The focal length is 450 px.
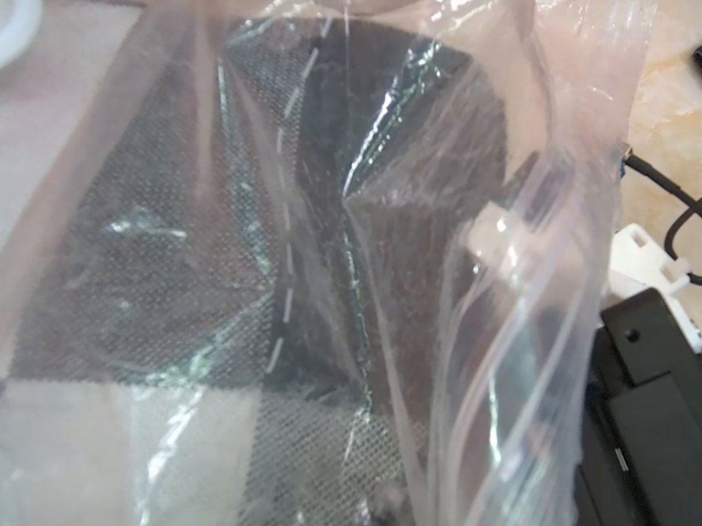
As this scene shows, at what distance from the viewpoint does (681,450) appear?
0.074 metres

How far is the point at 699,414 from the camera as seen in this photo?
0.247 feet

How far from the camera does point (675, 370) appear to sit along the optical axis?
0.265 ft

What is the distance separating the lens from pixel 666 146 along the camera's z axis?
0.941 ft

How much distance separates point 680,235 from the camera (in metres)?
0.256

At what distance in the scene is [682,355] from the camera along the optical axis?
81 millimetres

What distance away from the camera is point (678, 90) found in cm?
30.8
